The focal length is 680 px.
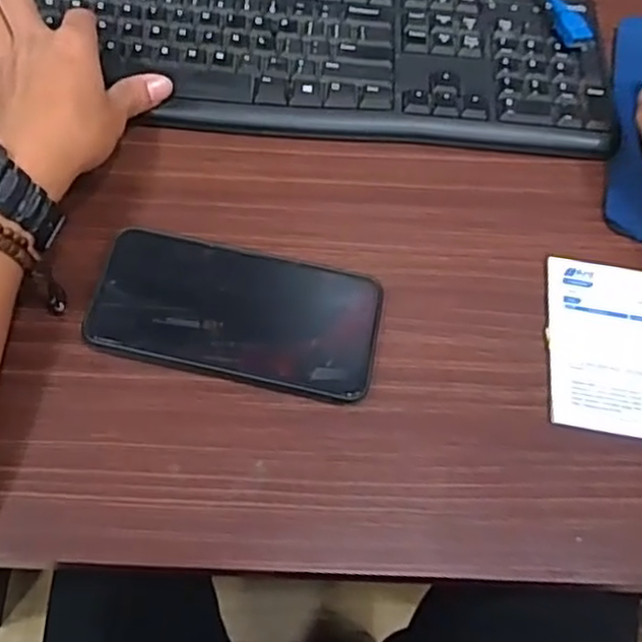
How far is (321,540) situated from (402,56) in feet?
1.088

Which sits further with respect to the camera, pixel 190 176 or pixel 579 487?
pixel 190 176

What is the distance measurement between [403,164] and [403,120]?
0.030 metres

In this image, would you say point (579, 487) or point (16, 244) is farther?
point (579, 487)

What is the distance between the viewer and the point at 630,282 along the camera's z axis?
0.438 metres

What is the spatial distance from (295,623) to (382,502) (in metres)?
0.751

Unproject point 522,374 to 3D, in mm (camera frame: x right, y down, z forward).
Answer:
(113, 30, 401)

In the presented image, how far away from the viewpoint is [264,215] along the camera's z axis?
436mm

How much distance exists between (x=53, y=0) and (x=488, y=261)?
0.353m

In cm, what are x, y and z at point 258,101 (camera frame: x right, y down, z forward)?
(-4.3, -14.8, 45.3)

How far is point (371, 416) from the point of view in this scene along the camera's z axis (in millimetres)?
374

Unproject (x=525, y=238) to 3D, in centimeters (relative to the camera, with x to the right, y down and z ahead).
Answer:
(12.7, -5.2, 44.5)

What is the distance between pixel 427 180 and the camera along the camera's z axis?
0.455m

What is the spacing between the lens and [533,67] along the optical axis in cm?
49.0

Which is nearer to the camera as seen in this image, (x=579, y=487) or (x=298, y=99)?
(x=579, y=487)

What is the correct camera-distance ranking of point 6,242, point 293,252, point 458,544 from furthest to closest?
point 293,252 → point 458,544 → point 6,242

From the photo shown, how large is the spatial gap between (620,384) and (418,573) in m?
0.161

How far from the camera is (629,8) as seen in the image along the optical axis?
22.50 inches

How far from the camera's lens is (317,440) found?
36.5cm

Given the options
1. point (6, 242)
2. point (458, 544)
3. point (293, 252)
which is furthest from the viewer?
point (293, 252)

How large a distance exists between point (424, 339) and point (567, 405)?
0.279 feet

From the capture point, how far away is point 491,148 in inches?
18.31

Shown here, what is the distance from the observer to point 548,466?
0.379 metres
